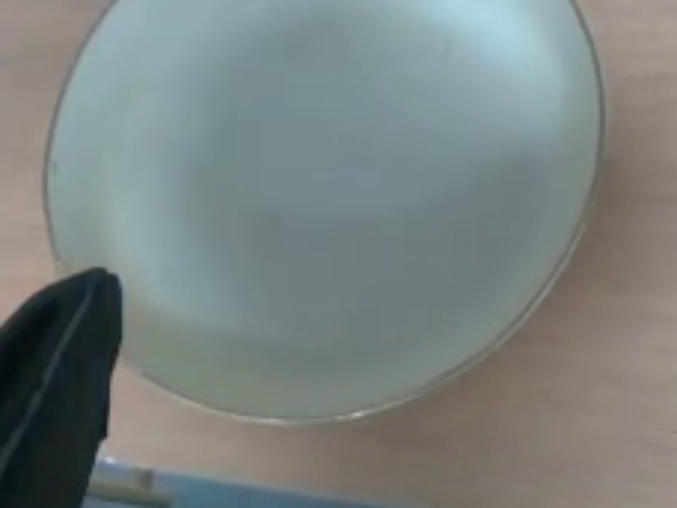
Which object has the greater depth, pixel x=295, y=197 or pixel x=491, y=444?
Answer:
pixel x=295, y=197
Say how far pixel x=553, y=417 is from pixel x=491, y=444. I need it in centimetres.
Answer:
1.7
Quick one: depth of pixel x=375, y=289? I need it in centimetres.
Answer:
25.8
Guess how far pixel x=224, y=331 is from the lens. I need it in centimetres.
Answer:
26.5
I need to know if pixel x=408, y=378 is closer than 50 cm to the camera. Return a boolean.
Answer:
True
